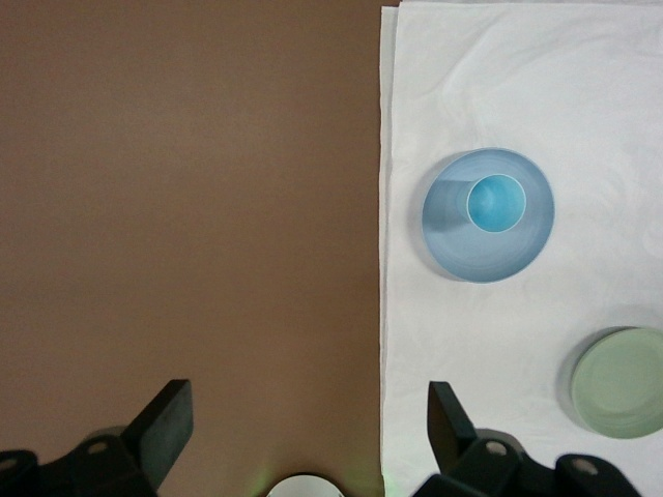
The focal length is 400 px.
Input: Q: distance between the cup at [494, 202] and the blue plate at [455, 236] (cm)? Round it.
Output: Estimated: 7 cm.
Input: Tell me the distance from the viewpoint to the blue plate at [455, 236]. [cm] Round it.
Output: Somewhere near 61 cm.
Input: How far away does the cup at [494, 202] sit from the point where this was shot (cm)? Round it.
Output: I'd say 58 cm.
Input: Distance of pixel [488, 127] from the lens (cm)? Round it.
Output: 58 cm, roughly.
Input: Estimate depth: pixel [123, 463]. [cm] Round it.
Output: 10 cm, roughly.
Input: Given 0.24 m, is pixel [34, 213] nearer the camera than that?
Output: No.
